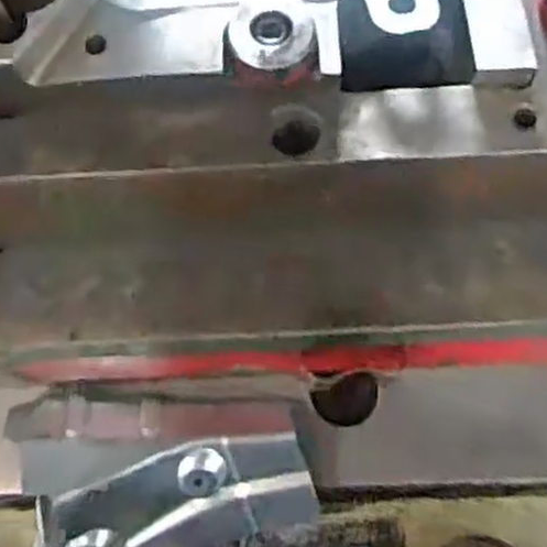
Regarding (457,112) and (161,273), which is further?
(161,273)

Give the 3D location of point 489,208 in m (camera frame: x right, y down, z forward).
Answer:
(0.128, -0.039, 0.509)

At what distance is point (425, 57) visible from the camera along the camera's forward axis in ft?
1.453

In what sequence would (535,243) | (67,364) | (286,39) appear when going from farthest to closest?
(67,364) > (535,243) > (286,39)

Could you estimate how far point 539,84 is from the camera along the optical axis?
0.439 metres

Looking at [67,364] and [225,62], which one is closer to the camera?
[225,62]

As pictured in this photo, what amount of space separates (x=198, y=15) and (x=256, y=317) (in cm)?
19.3

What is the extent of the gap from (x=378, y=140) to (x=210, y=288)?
147mm

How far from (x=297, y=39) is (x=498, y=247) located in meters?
0.185

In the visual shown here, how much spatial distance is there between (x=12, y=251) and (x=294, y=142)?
0.658 ft

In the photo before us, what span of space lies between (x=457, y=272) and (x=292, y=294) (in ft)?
0.330

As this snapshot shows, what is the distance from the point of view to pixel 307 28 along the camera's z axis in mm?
429

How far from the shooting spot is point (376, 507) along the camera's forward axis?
2.070 feet

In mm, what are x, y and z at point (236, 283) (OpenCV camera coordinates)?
(-23, 5, 522)

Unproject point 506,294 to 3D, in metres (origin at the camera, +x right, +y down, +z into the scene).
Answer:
(0.141, 0.012, 0.524)

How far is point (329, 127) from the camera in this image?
0.441 metres

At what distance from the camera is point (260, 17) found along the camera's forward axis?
1.380ft

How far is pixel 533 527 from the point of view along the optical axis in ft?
2.051

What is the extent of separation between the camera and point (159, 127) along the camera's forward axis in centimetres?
45.5

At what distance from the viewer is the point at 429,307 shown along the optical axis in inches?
20.73

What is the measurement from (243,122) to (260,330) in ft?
0.479

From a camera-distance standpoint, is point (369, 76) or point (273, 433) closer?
point (369, 76)

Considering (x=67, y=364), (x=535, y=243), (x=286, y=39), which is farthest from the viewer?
(x=67, y=364)
